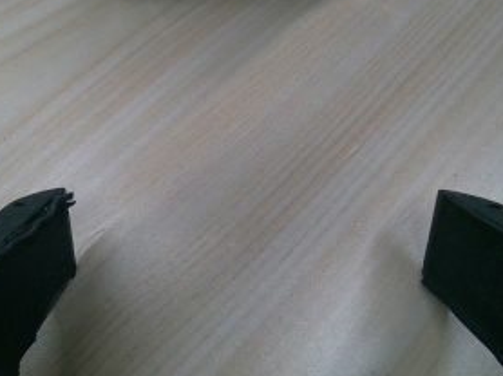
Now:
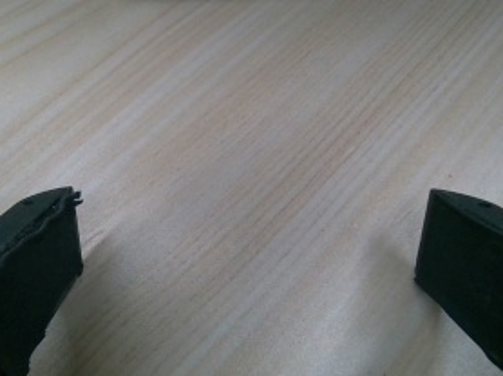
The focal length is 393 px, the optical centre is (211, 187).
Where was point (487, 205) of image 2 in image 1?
[497, 206]
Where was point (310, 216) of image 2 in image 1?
[313, 214]
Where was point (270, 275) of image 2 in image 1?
[273, 274]
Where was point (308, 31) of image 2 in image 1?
[312, 28]
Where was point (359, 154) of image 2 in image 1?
[363, 152]
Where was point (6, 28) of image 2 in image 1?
[7, 24]
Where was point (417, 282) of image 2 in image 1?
[423, 283]
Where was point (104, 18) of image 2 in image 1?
[105, 15]
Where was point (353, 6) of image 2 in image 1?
[358, 2]
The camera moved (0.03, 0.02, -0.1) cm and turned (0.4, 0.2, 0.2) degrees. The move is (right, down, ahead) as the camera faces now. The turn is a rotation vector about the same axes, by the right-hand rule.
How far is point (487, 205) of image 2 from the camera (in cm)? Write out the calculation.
Match in image 1: (497, 206)
Lens distortion: small
With the camera's turn undone = (497, 206) rotated by (-0.4, -0.2, -0.2) degrees = (495, 208)
Parallax in x = 495 - 487 = 8 px, too small to triangulate
Depth by eye ~ 7.5 cm
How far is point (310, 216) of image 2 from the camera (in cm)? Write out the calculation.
Match in image 1: (313, 214)
Lens distortion: small
With the camera's turn undone = (313, 214) rotated by (-0.4, -0.2, -0.2) degrees = (312, 216)
Parallax in x = 312 - 310 = 2 px, too small to triangulate
Depth by eye ~ 10.7 cm
